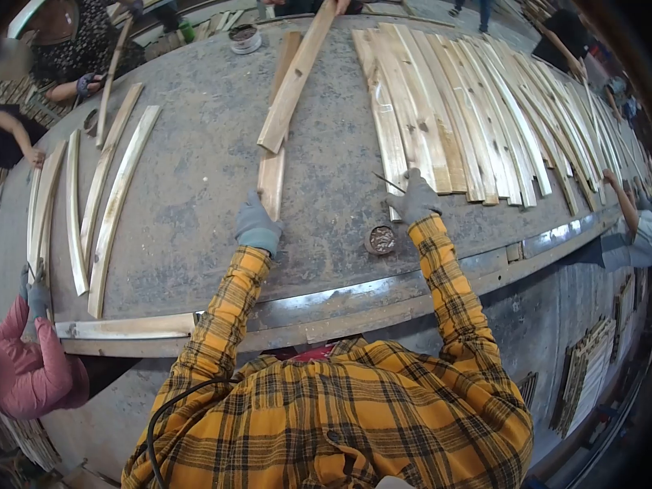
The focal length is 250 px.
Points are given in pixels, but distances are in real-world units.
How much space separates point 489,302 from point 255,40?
69.17 inches

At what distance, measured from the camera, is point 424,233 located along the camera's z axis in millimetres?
398

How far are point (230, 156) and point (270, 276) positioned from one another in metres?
0.285

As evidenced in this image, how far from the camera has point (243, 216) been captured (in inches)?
16.99

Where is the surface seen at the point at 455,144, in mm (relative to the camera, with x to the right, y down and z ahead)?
(323, -245, 522)

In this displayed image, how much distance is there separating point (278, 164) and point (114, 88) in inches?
29.31

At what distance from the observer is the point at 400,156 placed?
50.5cm

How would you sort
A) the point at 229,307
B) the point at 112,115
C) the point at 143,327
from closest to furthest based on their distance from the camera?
the point at 229,307 → the point at 143,327 → the point at 112,115

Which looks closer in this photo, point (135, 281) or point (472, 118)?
point (135, 281)

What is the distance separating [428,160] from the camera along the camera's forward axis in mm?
516

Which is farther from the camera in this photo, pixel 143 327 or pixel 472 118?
pixel 472 118

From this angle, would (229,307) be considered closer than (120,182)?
Yes

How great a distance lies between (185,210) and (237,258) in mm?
228

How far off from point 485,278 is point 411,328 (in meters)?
0.896

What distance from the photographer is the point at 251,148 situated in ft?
1.700

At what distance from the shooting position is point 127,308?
45.8 cm

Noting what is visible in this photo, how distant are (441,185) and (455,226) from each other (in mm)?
101

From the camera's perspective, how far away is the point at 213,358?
31.8cm

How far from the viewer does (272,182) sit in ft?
1.615

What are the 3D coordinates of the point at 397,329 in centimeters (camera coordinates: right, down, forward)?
(38.8, 45.3, 125.9)

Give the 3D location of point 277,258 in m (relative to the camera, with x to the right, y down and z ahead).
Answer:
(-0.098, 0.029, 0.502)

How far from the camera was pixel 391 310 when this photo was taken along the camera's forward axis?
497mm

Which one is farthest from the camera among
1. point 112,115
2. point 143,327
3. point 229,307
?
point 112,115
